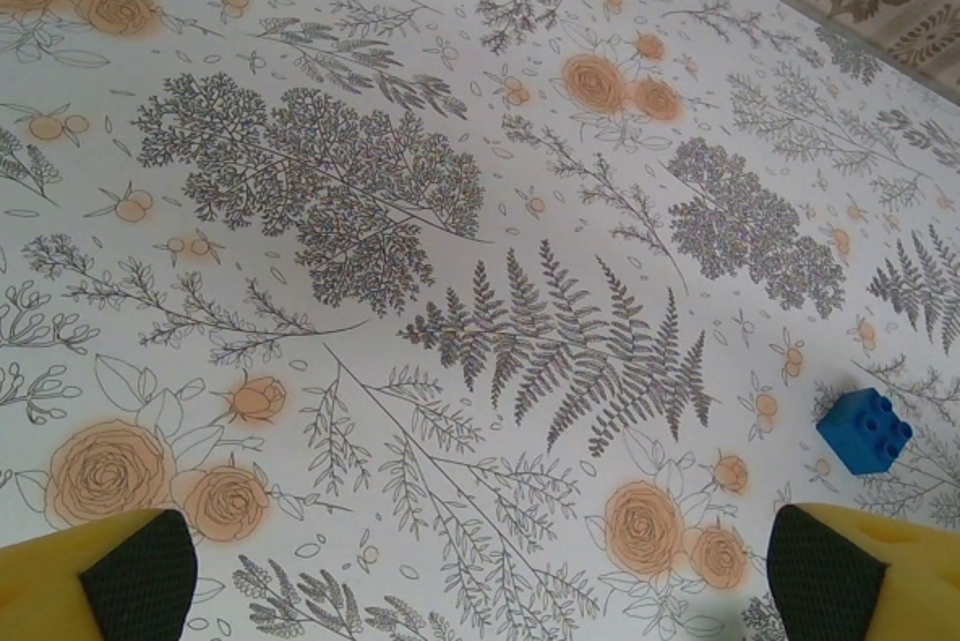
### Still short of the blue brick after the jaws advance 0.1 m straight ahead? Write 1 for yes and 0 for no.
1

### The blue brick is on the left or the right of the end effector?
Right

